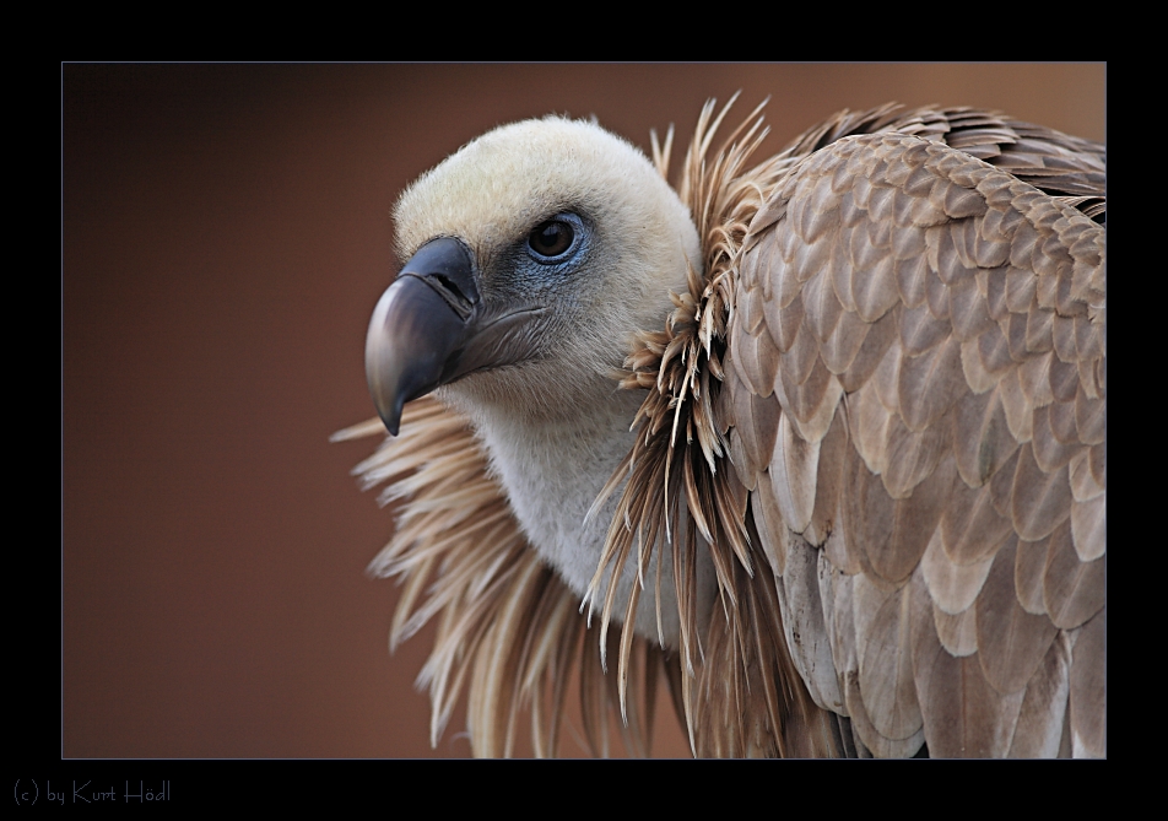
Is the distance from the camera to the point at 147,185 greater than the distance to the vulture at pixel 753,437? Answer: Yes
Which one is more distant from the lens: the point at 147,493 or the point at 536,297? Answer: The point at 147,493
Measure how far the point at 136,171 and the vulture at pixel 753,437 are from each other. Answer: Approx. 37.5 cm
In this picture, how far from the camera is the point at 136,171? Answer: Approx. 73.0 cm
